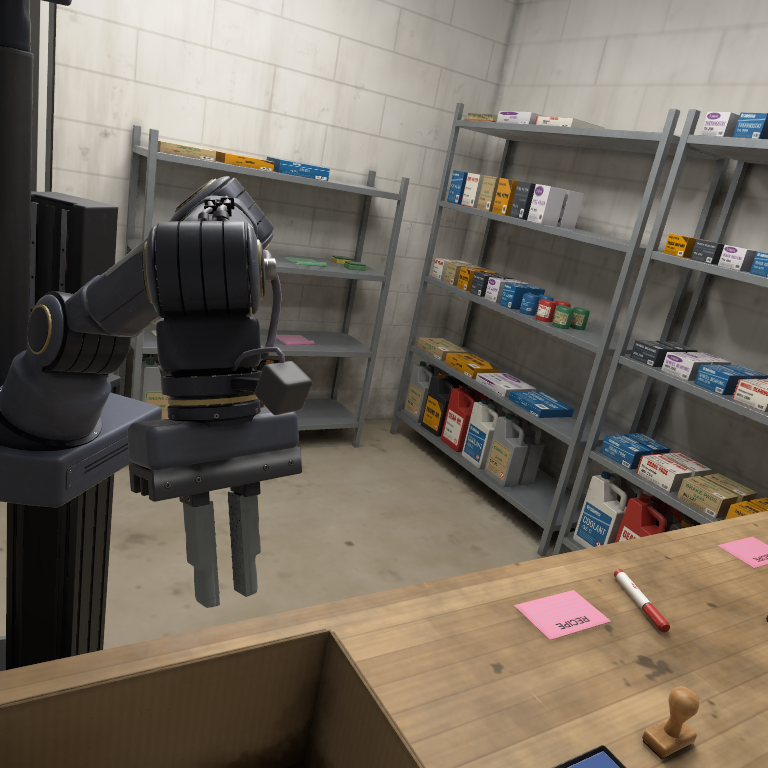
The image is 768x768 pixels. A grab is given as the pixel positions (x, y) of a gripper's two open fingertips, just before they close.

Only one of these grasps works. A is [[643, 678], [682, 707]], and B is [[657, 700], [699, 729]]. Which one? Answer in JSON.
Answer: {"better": "B", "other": "finger_hits_object"}

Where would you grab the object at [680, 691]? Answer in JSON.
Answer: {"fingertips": [[662, 696], [700, 730]]}

